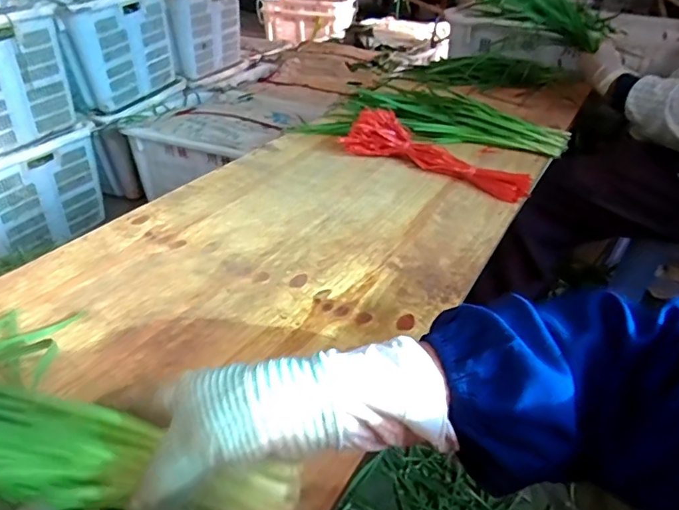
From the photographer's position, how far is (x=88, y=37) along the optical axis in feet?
5.487

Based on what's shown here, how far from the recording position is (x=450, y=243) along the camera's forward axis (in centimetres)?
64.6

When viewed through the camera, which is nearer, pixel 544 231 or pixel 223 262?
pixel 223 262

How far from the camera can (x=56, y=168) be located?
167.3cm

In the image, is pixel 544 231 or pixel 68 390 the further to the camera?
pixel 544 231

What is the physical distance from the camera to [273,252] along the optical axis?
0.622 meters

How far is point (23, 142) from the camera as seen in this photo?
1541 mm

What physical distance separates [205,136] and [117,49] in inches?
20.66

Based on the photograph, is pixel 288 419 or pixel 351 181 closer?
pixel 288 419

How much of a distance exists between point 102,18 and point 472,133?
4.572ft

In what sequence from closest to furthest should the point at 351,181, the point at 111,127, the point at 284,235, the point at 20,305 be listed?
the point at 20,305
the point at 284,235
the point at 351,181
the point at 111,127

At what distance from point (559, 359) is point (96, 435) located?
260mm

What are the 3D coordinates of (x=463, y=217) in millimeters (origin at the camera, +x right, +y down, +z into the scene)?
(177, -53, 703)

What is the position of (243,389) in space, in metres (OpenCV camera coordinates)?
(-0.049, 0.070, 0.259)

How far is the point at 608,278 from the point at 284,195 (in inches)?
44.65

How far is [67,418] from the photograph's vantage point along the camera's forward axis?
11.71 inches

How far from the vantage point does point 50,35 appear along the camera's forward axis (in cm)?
159.0

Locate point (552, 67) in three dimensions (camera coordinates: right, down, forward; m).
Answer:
(0.616, -0.540, 1.401)

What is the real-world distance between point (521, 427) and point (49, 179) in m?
1.781

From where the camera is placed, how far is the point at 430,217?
2.294 ft

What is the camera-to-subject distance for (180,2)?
2.028 metres

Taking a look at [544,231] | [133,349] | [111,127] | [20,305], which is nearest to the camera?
[133,349]

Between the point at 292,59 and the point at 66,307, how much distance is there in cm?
224.0
